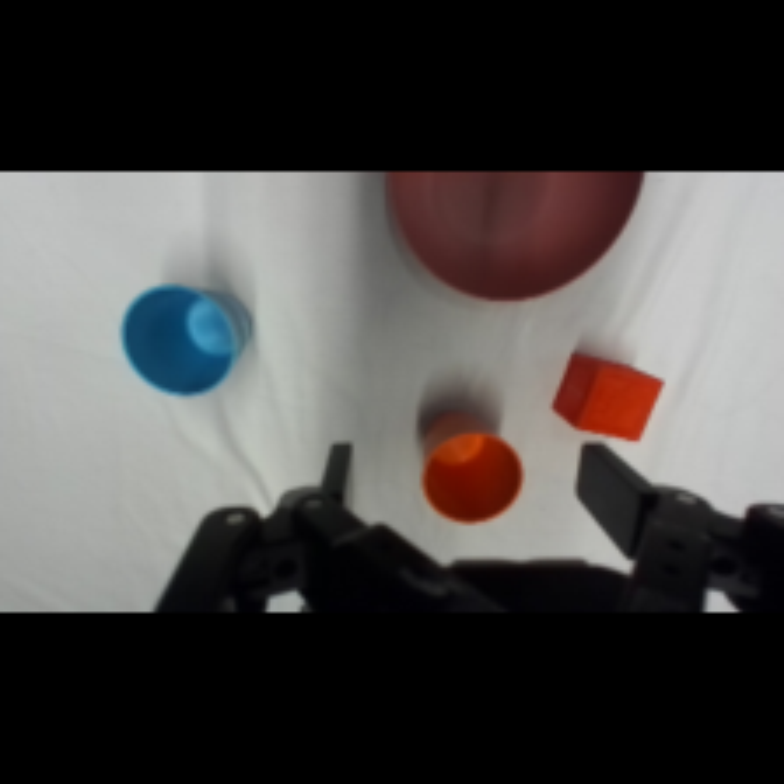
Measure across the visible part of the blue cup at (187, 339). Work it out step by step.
True size ≈ 8.8 cm
Edges: (187, 288), (187, 393)
Apparent size = 393 − 288 = 105 px
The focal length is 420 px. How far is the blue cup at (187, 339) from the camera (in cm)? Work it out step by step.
Depth = focal length × true size / apparent size = 420 × 8.8 / 105 = 35.2 cm
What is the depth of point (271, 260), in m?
0.36
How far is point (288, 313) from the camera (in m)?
0.37
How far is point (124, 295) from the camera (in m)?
0.37
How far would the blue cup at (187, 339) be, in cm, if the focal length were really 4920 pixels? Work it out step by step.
Depth = focal length × true size / apparent size = 4920 × 8.8 / 105 = 412.3 cm
